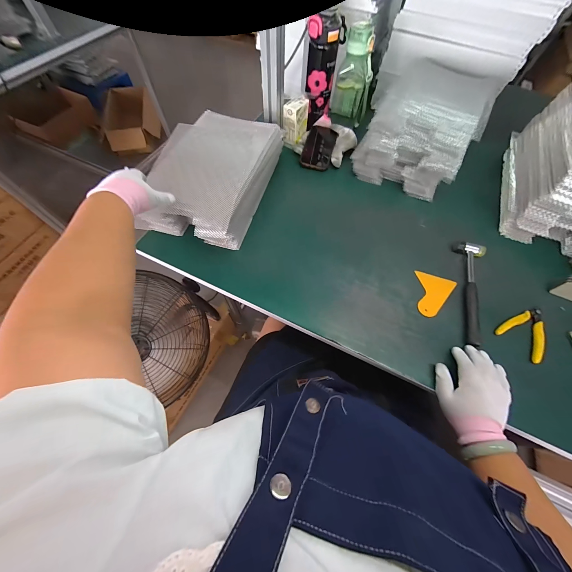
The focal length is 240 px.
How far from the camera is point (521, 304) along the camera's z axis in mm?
492

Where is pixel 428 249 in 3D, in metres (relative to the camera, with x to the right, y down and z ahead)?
(0.329, -0.084, 0.556)

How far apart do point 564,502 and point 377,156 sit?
811 millimetres

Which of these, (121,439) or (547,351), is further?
(547,351)

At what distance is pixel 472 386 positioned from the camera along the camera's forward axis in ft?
1.272

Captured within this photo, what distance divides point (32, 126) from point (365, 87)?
2.112m

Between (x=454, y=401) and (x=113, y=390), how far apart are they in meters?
0.469

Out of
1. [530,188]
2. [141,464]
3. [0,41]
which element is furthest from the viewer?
[0,41]

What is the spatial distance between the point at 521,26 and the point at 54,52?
181.5 cm

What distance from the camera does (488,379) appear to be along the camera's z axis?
39.1 cm

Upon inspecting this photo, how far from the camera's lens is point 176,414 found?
96.3 cm

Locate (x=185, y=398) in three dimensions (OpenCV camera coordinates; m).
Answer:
(-0.419, 0.467, 1.002)

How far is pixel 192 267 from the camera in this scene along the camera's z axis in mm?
524

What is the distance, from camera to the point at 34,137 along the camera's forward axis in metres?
1.550

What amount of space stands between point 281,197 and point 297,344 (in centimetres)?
38.1

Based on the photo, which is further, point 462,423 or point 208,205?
point 208,205

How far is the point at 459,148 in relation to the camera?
509 mm

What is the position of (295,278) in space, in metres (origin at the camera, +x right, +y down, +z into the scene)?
(0.022, -0.018, 0.554)

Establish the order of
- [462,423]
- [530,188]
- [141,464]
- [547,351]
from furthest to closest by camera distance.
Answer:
[530,188], [547,351], [462,423], [141,464]

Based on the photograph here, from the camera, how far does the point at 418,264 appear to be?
1.759ft

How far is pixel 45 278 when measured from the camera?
233mm

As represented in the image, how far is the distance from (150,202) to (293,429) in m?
0.394
